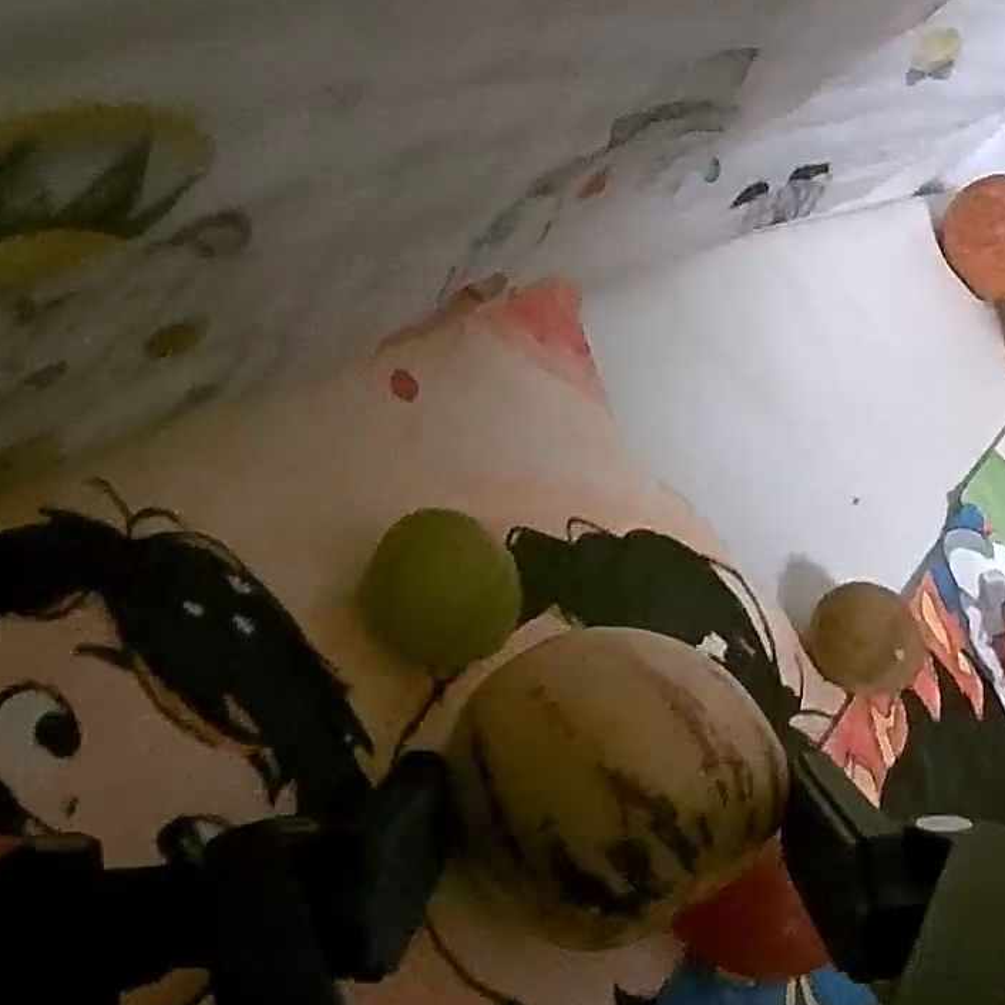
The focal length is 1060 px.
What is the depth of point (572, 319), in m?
0.245
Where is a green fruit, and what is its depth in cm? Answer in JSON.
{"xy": [443, 600], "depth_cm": 17.3}
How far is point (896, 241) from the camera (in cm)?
45.1
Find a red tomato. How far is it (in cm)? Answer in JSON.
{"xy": [756, 927], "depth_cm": 17.4}
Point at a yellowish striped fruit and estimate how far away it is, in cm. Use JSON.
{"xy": [621, 777], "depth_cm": 12.9}
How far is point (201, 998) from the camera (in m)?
0.127
